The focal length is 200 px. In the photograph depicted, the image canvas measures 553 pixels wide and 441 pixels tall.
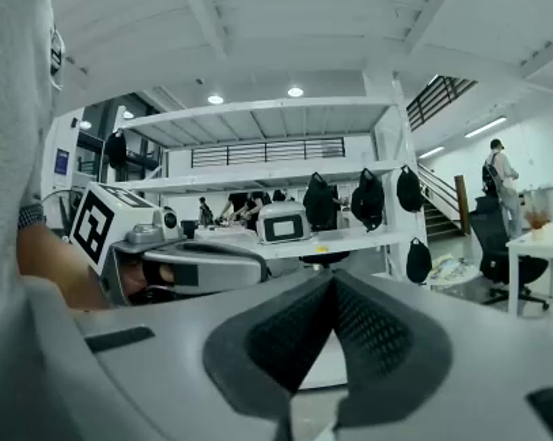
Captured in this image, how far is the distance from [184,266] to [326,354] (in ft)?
5.015

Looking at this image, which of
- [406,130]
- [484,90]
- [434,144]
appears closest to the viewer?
[406,130]

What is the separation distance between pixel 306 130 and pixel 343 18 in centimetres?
112.2

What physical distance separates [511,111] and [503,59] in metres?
2.000

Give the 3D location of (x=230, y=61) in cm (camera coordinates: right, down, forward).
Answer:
(-53.1, -146.1, 163.1)

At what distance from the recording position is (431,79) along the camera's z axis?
2.932 metres

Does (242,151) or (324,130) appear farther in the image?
(242,151)

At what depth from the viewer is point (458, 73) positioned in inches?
51.29

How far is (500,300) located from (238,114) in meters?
2.715

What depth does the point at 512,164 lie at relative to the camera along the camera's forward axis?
7.358 ft

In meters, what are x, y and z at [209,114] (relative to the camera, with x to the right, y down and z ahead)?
(-0.421, -0.599, 1.128)

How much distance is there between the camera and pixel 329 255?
2.145 meters

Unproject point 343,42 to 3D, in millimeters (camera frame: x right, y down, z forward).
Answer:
(554, -1704, 1431)

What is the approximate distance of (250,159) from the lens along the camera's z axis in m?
6.922

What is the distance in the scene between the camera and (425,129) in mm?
3737

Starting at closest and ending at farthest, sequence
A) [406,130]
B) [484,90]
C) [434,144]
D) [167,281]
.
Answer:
[167,281], [406,130], [484,90], [434,144]

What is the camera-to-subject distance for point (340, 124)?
136.8 centimetres

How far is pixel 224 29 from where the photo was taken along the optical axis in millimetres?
1401

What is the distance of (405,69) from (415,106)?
12.108ft

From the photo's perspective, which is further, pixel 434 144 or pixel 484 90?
pixel 434 144

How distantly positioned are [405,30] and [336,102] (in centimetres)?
141.0

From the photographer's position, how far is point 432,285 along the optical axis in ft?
3.400

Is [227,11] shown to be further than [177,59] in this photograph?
No
